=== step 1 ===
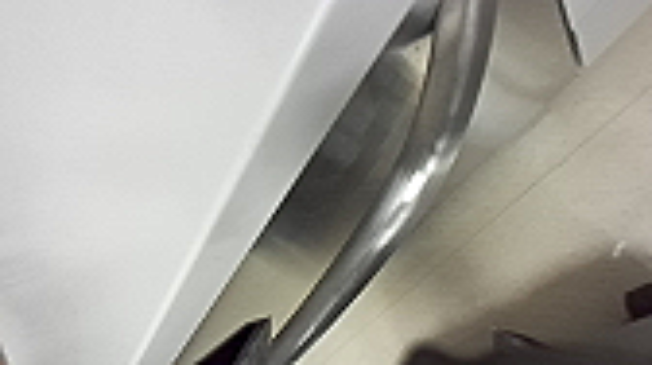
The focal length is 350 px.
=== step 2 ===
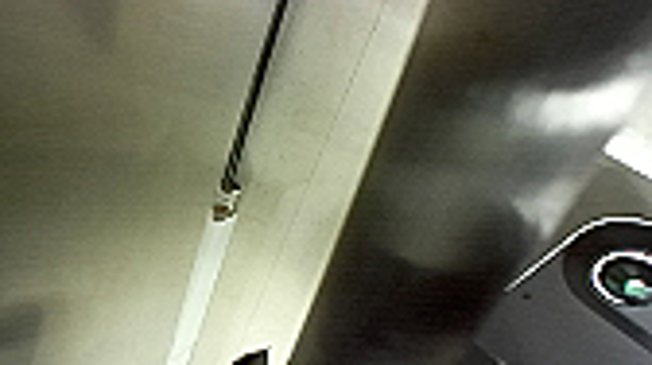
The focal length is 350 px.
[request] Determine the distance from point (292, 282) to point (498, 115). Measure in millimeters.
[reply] The distance is about 838mm.
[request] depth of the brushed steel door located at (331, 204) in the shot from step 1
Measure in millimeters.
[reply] The camera is 235mm from the brushed steel door located at (331, 204) in the shot from step 1.
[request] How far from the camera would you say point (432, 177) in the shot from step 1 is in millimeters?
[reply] About 146mm.
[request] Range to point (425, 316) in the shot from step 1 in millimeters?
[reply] The camera is 1010mm from point (425, 316) in the shot from step 1.
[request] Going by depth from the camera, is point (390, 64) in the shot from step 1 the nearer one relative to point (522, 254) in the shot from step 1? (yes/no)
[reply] yes
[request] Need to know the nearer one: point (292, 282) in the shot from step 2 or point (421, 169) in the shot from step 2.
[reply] Closer: point (421, 169) in the shot from step 2
